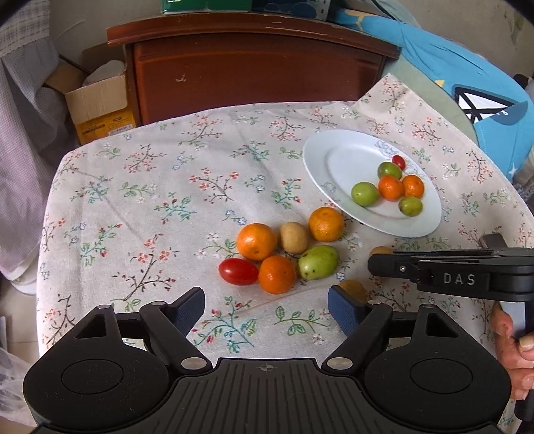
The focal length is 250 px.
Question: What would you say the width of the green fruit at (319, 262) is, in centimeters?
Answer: approximately 3.5 centimeters

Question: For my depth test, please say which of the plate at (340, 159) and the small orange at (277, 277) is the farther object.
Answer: the plate

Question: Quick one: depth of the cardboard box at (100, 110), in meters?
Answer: approximately 0.353 meters

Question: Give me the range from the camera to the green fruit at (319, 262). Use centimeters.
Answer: approximately 19.5 centimeters

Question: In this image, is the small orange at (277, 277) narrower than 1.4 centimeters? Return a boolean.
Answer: false

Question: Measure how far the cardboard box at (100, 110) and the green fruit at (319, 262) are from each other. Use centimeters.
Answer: approximately 46.4 centimeters

